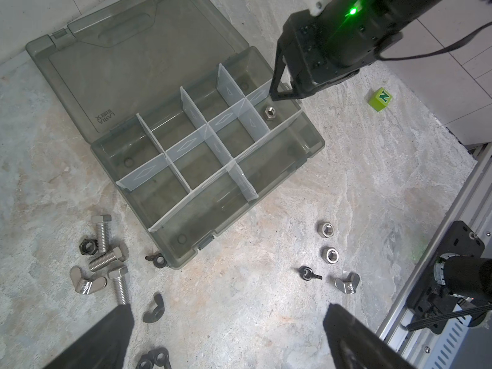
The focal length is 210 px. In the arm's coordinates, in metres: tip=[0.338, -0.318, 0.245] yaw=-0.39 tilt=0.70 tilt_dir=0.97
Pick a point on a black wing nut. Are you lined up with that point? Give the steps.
Black wing nut: pixel (158, 312)
Where the gripper would land if it went straight down: (201, 264)
Error right in the image ≈ -0.061 m
Error up in the image ≈ -0.060 m
Image right, in the arm's axes = (cos(yaw), sin(yaw)) = (cos(-0.39), sin(-0.39)) = (0.925, -0.380)
Image up, in the arm's axes = (-sin(yaw), cos(yaw)) = (0.380, 0.925)
Move = error right × image right + error up × image up = -0.061 × (0.925, -0.380) + (-0.060) × (0.380, 0.925) = (-0.079, -0.032) m
Goal = tip + move = (0.338, -0.318) + (-0.079, -0.032) = (0.259, -0.350) m
Distance to move = √((-0.079)² + (-0.032)²) = 0.085 m
Lined up (within 0.02 m)? 0.085 ≥ 0.02, so no
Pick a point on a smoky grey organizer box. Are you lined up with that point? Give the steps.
Smoky grey organizer box: pixel (263, 188)
Where the gripper would land if it went straight down: (201, 264)
Error right in the image ≈ 0.102 m
Error up in the image ≈ 0.114 m
Image right, in the arm's axes = (cos(yaw), sin(yaw)) = (cos(-0.39), sin(-0.39)) = (0.925, -0.380)
Image up, in the arm's axes = (-sin(yaw), cos(yaw)) = (0.380, 0.925)
Move = error right × image right + error up × image up = 0.102 × (0.925, -0.380) + 0.114 × (0.380, 0.925) = (0.138, 0.067) m
Goal = tip + move = (0.338, -0.318) + (0.138, 0.067) = (0.476, -0.251) m
Distance to move = √(0.138² + 0.067²) = 0.153 m
Lined up (within 0.02 m)? 0.153 ≥ 0.02, so no
